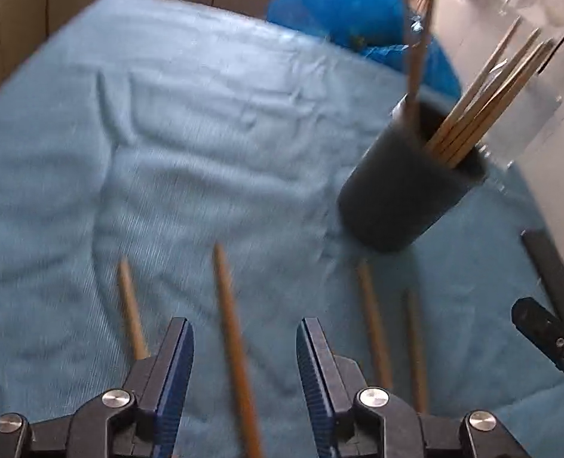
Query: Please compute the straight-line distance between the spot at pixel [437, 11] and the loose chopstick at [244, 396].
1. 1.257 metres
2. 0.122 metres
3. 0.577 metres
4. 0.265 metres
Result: 1
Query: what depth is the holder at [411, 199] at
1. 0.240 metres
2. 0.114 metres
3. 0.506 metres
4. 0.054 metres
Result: 1
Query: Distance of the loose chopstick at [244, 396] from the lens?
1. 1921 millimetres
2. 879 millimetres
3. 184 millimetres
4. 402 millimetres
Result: 3
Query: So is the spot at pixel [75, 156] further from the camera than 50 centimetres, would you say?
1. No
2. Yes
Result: 1
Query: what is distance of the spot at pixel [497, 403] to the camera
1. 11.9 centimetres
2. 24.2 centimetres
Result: 2
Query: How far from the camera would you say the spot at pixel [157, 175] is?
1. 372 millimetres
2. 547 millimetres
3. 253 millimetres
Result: 3
